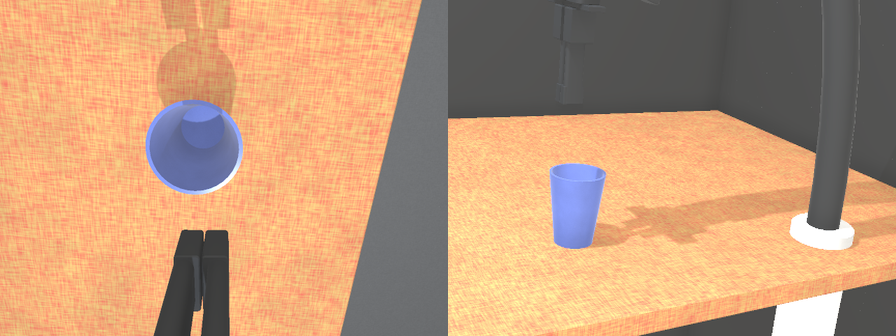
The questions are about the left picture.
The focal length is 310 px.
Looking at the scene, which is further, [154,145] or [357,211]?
[357,211]

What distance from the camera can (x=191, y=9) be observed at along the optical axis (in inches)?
10.97

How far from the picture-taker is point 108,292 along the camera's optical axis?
0.374 meters

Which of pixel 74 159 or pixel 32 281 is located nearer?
pixel 74 159

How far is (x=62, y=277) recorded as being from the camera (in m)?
0.368

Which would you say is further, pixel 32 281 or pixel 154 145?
pixel 32 281

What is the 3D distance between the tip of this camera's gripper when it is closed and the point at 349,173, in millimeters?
237

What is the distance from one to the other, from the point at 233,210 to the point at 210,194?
32 mm

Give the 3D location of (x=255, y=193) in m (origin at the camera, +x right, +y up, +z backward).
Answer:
(0.034, -0.028, -0.334)

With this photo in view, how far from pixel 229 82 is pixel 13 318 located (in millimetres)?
396

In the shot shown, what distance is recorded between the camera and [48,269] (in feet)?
1.195

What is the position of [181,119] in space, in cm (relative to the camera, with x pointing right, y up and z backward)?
(-4.2, 4.8, -30.1)

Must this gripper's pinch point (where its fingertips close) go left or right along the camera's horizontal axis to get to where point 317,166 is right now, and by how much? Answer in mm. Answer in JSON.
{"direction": "right", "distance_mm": 108}

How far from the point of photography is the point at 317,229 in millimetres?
346

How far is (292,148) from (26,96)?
0.273 meters

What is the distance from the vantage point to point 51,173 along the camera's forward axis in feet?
1.074

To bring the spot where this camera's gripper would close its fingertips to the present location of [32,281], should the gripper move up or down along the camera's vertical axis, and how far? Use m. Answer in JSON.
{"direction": "down", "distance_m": 0.097}

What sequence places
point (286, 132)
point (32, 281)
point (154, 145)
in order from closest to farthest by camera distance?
point (154, 145), point (286, 132), point (32, 281)

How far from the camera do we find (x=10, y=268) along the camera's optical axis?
1.195 feet

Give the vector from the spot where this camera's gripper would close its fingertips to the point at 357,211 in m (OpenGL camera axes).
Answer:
(0.158, -0.008, -0.200)

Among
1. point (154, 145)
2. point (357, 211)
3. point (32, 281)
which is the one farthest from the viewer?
point (32, 281)

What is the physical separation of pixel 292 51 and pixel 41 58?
240 mm

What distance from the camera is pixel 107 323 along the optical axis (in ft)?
1.274

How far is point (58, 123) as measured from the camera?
311 mm

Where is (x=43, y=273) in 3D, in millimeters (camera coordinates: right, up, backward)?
(-217, -126, -366)

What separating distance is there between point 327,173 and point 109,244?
258mm

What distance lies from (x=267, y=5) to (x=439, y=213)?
3.897 ft
